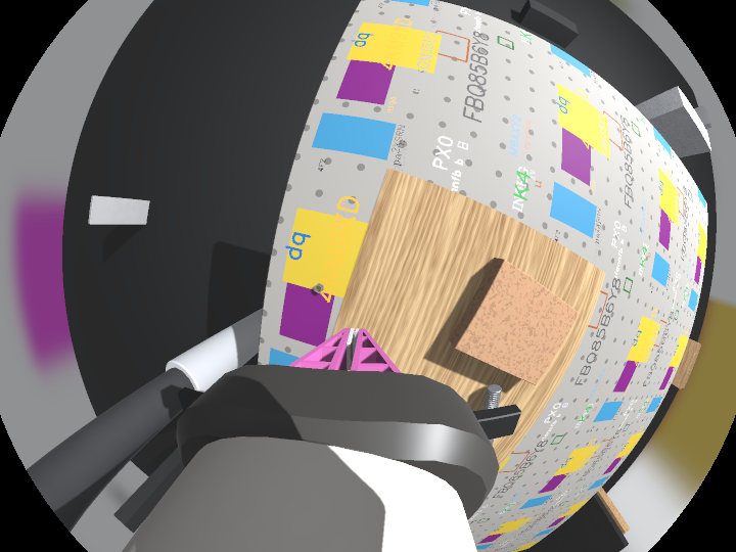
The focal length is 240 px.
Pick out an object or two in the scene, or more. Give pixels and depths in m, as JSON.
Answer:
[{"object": "box", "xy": [513, 323], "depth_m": 0.235}]

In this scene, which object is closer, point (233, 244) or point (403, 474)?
point (403, 474)

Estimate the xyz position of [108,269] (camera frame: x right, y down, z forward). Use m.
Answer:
(-2.385, -0.061, 1.340)

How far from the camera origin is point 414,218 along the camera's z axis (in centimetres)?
25.7

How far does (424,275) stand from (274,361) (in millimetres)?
221

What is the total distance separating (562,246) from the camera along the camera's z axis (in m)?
0.244

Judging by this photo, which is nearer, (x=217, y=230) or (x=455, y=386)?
(x=455, y=386)

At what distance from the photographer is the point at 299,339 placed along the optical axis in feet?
0.946

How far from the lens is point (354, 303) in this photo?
275 mm

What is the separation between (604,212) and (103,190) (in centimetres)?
314.7

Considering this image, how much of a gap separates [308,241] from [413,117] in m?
0.192

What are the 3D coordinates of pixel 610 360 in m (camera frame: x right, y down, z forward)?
(0.423, 0.147, 0.257)

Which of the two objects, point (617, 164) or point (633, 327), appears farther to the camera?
point (633, 327)

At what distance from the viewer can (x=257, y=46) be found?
1000mm

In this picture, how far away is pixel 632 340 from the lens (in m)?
0.248

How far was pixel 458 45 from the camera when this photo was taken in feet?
0.706

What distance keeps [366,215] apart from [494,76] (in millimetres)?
267

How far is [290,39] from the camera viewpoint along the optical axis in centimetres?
98.4
